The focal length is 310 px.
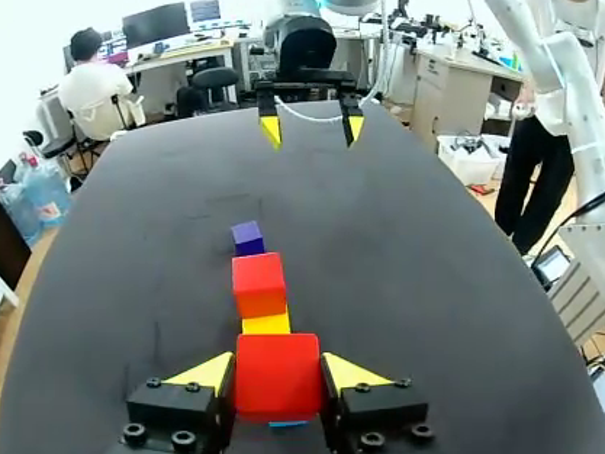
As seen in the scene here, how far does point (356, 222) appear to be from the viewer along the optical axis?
0.396 m

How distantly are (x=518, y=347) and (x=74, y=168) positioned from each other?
2.649 metres

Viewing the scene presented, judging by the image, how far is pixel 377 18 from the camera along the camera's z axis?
6.495ft

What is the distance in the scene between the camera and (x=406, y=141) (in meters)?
0.577

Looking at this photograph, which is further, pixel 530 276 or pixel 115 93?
pixel 115 93

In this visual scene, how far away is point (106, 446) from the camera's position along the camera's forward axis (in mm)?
175

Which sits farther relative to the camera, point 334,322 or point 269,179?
point 269,179

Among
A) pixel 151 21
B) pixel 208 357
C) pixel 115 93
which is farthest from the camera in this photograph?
pixel 151 21

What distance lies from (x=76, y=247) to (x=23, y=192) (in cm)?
168.7

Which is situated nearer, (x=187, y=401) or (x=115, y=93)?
(x=187, y=401)

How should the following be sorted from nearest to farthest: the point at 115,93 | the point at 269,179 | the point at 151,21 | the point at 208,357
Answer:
the point at 208,357, the point at 269,179, the point at 115,93, the point at 151,21

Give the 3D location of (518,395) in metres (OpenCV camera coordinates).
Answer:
(0.219, 0.160, 0.211)

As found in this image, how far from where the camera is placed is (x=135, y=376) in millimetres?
233

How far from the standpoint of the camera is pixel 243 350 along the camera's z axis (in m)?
0.101

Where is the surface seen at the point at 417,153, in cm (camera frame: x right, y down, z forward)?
(21.9, -14.1, 54.2)

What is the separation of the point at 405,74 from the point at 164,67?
209.6 centimetres

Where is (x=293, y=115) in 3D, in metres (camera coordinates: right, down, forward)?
(-0.017, -0.257, 0.670)

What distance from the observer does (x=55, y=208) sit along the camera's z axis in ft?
4.905

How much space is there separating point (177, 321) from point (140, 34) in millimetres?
2846

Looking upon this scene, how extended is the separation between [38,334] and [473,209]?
62.7cm

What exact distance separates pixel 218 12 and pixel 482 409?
2995mm

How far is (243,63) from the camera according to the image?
227.3cm

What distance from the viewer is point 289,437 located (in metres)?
0.203
